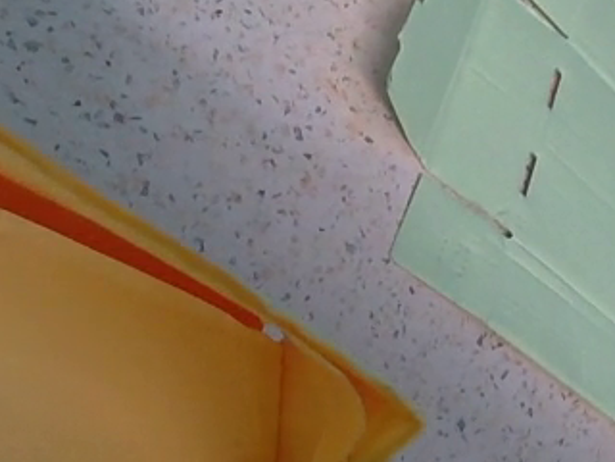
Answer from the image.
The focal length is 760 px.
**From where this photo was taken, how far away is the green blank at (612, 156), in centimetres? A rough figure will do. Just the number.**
33

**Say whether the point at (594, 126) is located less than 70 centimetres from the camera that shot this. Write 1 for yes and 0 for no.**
1

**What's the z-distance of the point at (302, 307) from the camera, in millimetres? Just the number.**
229

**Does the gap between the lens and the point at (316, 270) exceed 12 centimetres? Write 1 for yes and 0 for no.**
1

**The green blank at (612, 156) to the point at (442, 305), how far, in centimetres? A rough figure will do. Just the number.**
12

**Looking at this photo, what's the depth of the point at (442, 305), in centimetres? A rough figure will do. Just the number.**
26

